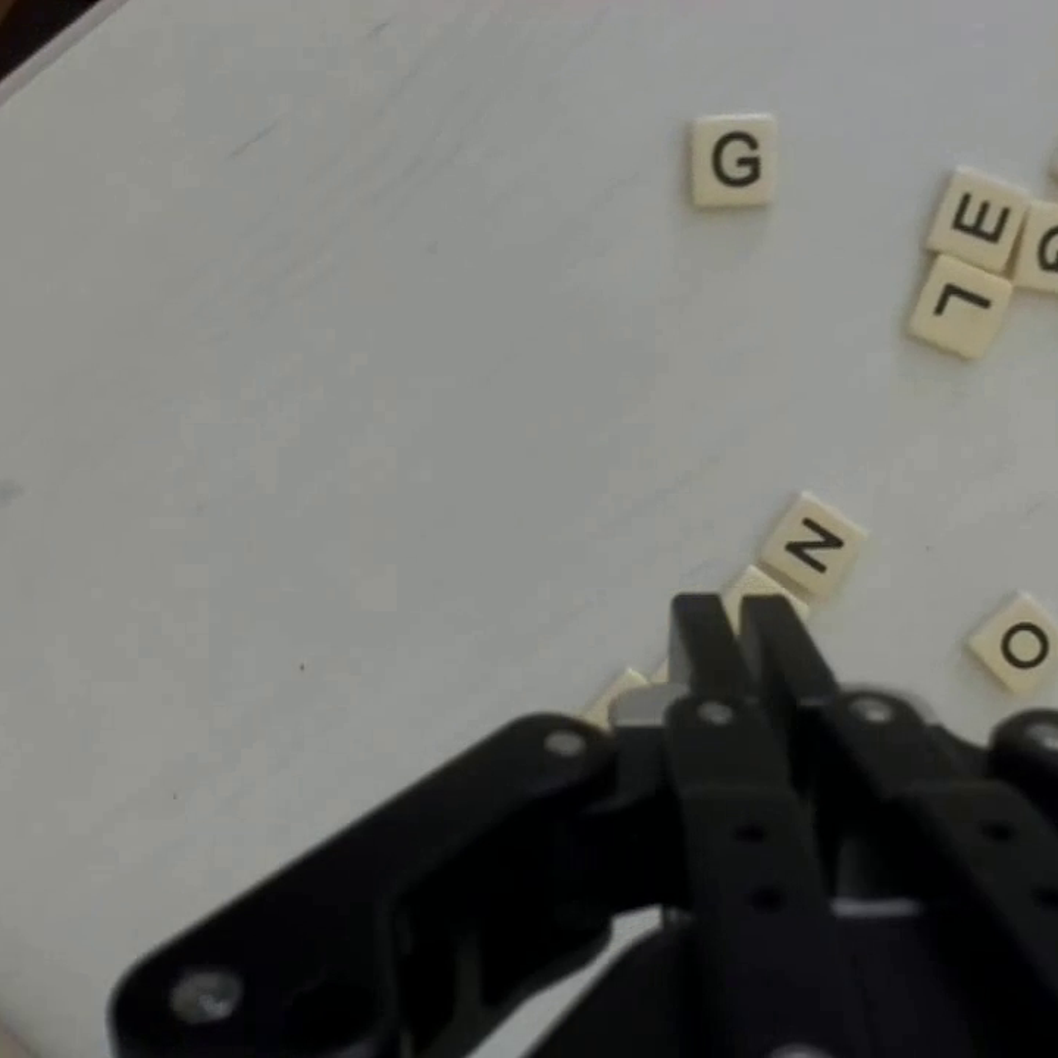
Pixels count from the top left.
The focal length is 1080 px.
Measure the width of the block at (958,313) from the image. I need it in metres. Answer: 0.020 metres
